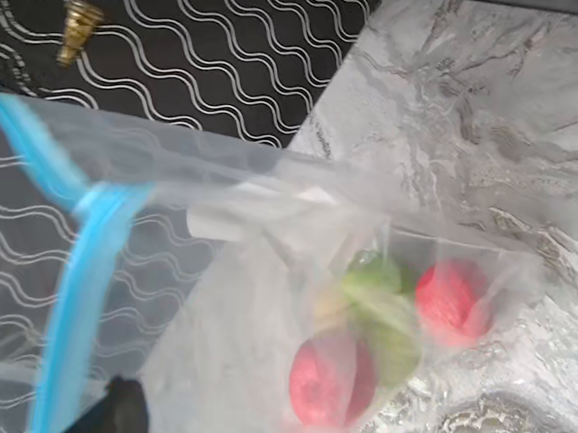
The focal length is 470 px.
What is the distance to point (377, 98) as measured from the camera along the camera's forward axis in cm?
55.2

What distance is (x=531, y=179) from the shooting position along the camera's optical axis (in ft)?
1.237

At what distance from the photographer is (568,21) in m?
0.397

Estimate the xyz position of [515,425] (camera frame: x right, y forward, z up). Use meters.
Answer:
(0.164, 0.332, -0.139)

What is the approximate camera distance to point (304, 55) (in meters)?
0.677

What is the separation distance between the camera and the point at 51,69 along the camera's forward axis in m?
0.541

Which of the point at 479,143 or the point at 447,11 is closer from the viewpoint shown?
the point at 479,143

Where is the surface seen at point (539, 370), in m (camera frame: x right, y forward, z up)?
(0.184, 0.330, -0.105)

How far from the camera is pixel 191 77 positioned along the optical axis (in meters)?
0.614

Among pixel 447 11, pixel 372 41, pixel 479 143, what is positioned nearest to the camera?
pixel 479 143

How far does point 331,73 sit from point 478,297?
17.82 inches

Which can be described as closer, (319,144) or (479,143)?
(479,143)

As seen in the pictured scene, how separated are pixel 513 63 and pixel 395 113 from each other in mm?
143

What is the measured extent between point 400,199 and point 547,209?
6.01 inches

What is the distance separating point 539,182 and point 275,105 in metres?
0.414

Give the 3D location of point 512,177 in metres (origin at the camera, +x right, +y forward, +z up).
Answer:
(0.202, 0.391, 0.032)

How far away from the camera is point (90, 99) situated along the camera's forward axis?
57.1cm

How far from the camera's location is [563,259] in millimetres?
339

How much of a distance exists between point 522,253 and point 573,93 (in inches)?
5.82

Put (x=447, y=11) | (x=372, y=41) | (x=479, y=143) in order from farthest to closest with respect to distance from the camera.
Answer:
(x=372, y=41), (x=447, y=11), (x=479, y=143)

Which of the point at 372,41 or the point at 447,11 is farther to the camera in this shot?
the point at 372,41

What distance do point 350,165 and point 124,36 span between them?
0.967ft

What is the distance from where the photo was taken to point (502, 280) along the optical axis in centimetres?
37.0
